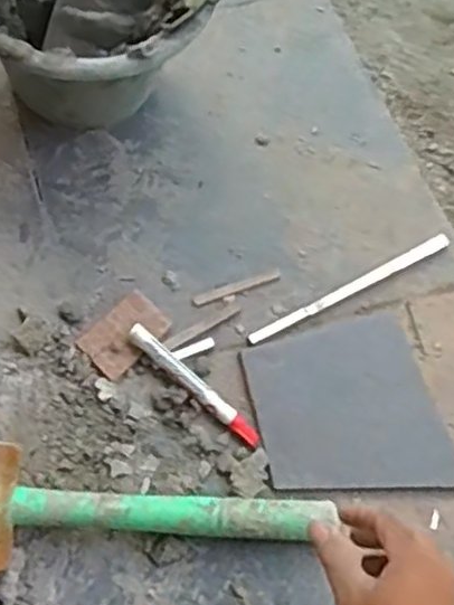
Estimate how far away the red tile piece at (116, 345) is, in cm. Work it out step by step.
Opposite edges: (92, 364), (154, 304)
Actual size across the view ≈ 8.0 cm
Apparent size = √((154 − 92)² + (364 − 304)²) = 86 px
Focal length ≈ 710 px
Depth = focal length × actual size ÷ apparent size = 710 × 8.0 ÷ 86 = 66.0 cm
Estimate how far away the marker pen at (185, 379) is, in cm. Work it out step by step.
Opposite edges: (131, 329), (258, 445)
Actual size across the view ≈ 15.3 cm
Apparent size = √((258 − 131)² + (445 − 329)²) = 172 px
Depth = focal length × actual size ÷ apparent size = 710 × 15.3 ÷ 172 = 63.2 cm
